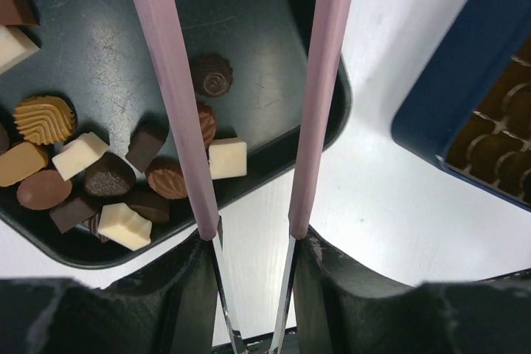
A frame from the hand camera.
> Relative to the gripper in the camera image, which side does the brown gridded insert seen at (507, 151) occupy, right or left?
Right
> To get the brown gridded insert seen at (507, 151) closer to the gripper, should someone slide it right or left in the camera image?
Left
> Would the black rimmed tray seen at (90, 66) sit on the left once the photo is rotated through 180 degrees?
No
